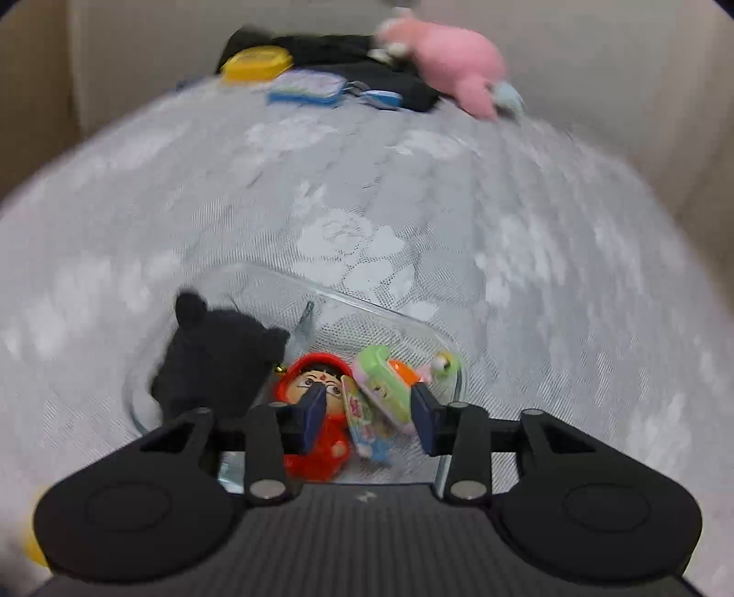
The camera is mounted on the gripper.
- Does the printed card at pixel (363, 413) lie beyond 7.7 cm of the camera? Return a boolean.
= True
- Would you say pixel (591, 64) or pixel (211, 160) is farther from the camera?
= pixel (591, 64)
- I want to know how far pixel (240, 119) is from the camera. In cm, please. Leave out the unit.
= 50.0
- Say which is nearer to the lens: pixel (415, 47) or pixel (319, 154).
= pixel (319, 154)
- What is the distance between the camera and pixel (380, 135) (cm)? Leave out the unit.
= 52.5
- Length of the straight line joining the printed card at pixel (363, 413) and pixel (211, 160) (cm)? Leave out the unit.
= 39.6
